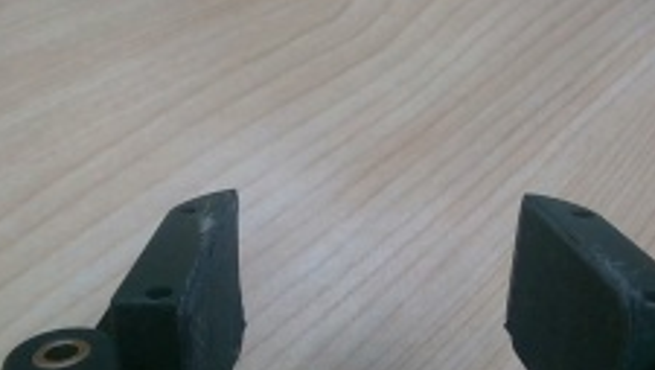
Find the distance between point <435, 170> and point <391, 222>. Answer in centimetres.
Around 2.1 cm, point to point.
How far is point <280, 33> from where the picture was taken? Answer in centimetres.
The depth is 18.8 cm.
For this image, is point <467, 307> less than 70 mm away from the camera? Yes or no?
no
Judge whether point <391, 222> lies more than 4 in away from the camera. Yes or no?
yes
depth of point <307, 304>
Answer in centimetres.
I'd estimate 13.4 cm.
